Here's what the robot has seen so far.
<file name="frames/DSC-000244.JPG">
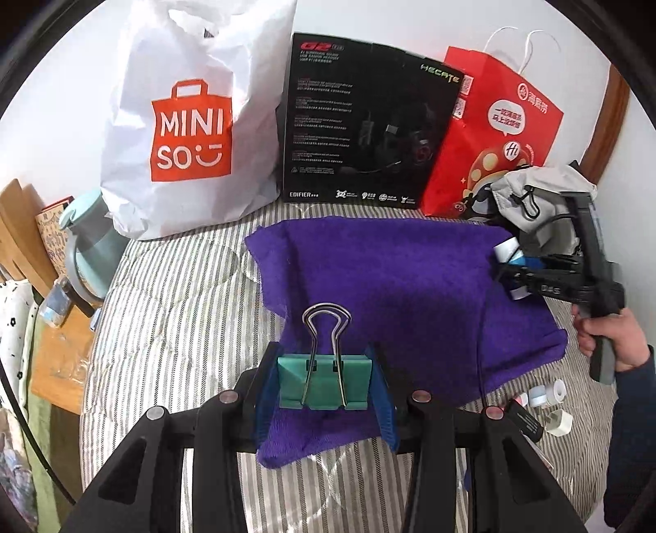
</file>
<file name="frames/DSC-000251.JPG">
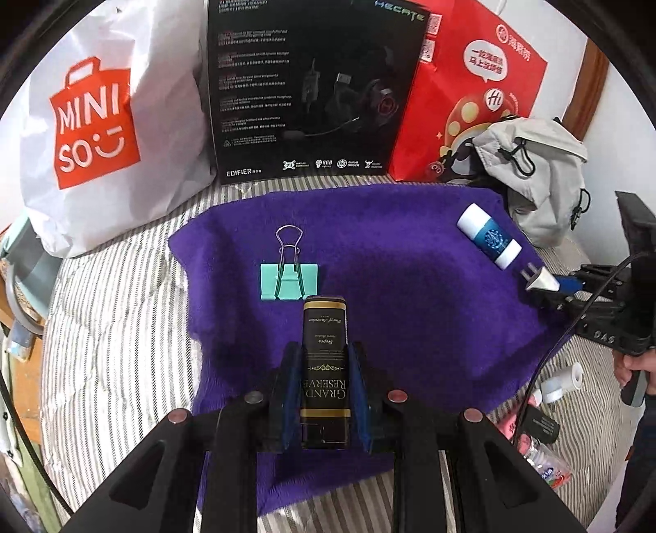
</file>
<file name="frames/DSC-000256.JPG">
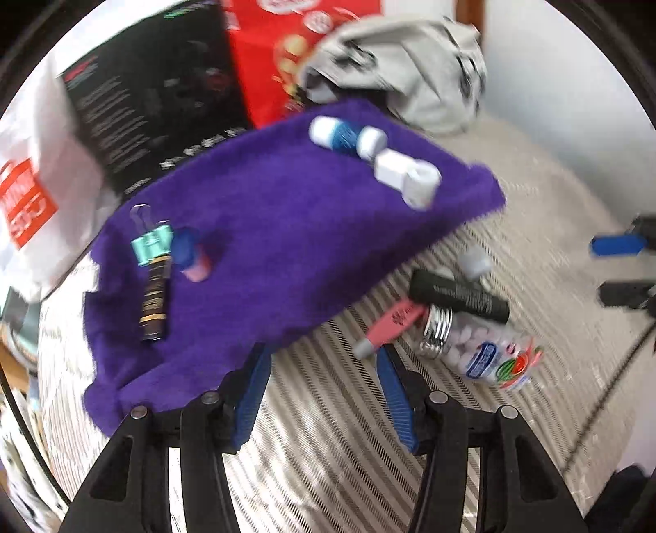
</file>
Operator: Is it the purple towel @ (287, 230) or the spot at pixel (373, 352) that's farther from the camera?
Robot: The purple towel @ (287, 230) is further.
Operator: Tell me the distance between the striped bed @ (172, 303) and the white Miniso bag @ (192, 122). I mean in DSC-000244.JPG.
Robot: roughly 182 millimetres
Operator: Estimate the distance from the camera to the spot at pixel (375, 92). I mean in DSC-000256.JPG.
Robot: Maybe 268 millimetres.
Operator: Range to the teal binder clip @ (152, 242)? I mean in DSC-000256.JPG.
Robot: It's roughly 190 millimetres from the lens.
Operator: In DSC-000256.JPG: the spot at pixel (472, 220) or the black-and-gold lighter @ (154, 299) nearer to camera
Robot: The black-and-gold lighter @ (154, 299) is in front.
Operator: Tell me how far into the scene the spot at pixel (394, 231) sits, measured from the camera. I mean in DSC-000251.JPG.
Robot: 238 millimetres.
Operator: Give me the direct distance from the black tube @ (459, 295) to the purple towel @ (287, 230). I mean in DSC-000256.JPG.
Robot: ~137 millimetres
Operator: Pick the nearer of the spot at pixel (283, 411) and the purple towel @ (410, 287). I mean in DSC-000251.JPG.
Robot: The spot at pixel (283, 411) is nearer.
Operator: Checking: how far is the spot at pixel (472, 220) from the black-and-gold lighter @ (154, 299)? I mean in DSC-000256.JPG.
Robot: It's about 277 millimetres.
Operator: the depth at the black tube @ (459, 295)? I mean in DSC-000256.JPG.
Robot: It's 142 millimetres away.
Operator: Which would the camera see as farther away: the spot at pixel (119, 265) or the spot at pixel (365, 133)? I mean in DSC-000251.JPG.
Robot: The spot at pixel (365, 133) is the more distant one.
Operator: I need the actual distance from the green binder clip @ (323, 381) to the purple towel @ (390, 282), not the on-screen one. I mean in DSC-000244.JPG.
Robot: Estimated: 187 millimetres.
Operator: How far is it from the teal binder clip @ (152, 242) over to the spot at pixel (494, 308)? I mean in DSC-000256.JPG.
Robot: Roughly 281 millimetres.
